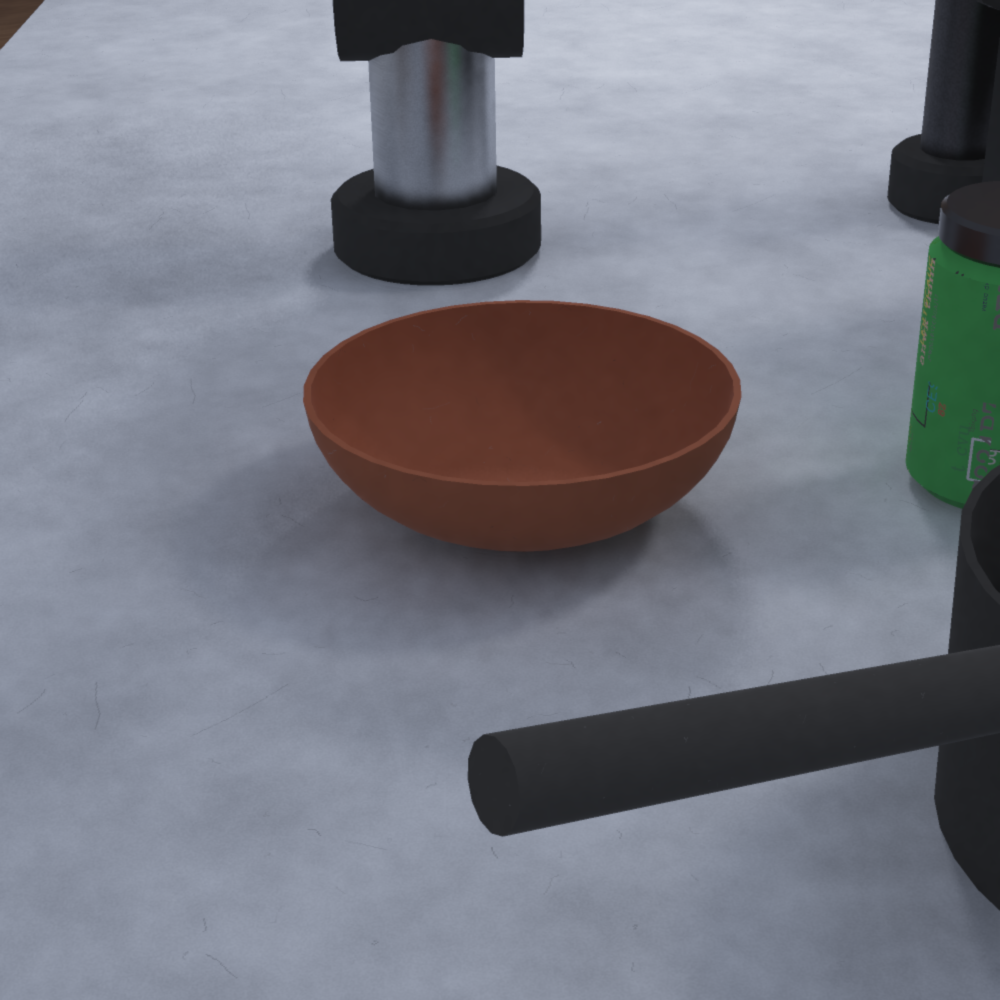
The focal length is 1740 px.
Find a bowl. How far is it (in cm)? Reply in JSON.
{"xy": [522, 420], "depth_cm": 76.6}
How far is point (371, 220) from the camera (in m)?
0.927
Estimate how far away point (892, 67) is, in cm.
130.8
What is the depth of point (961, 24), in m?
0.964
